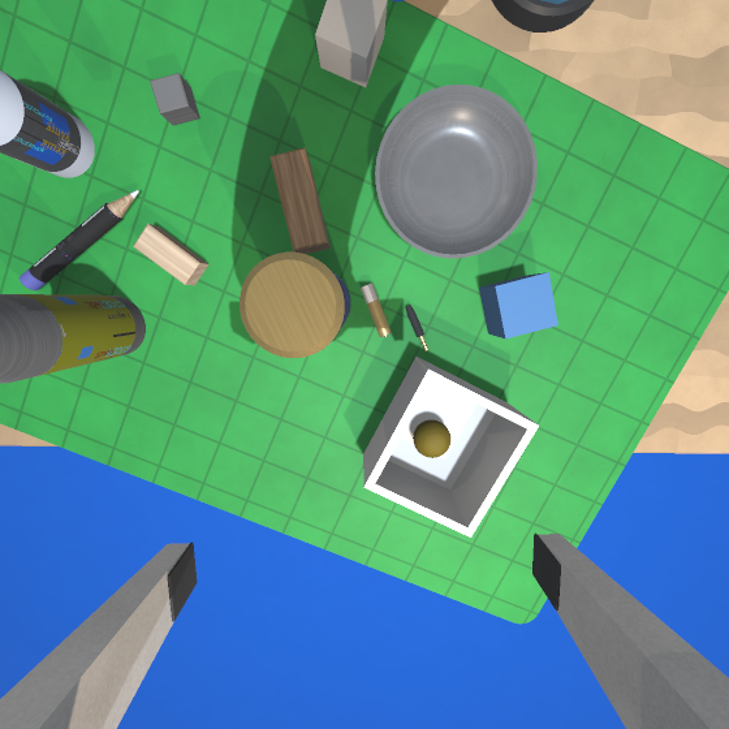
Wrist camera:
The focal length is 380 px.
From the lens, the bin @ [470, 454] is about 34.3 cm away.
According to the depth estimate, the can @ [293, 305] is 18.9 cm from the camera.
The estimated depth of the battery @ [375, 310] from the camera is 31.3 cm.
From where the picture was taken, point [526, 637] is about 118.3 cm away.
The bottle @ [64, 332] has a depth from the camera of 23.5 cm.
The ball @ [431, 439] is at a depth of 30.8 cm.
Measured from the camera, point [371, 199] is 30.8 cm away.
